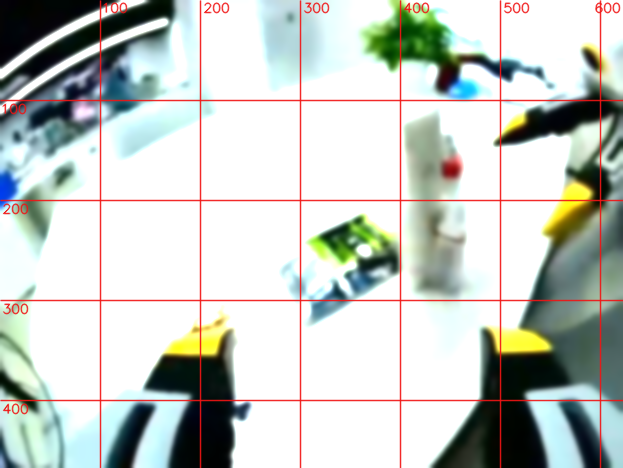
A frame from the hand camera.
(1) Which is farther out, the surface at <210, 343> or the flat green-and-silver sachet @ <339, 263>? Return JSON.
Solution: {"value": "flat green-and-silver sachet @ <339, 263>"}
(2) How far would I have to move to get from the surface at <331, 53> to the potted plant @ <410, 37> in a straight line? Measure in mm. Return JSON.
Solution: {"value_mm": 2113}
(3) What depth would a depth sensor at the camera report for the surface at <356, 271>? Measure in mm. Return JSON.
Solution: {"value_mm": 320}
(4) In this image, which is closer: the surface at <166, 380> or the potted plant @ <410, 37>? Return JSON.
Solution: {"value": "surface at <166, 380>"}
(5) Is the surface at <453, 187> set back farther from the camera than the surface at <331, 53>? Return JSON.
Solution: {"value": false}
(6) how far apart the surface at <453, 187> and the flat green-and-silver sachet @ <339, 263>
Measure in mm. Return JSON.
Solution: {"value_mm": 162}
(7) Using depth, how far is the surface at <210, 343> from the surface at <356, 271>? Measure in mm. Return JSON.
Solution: {"value_mm": 239}
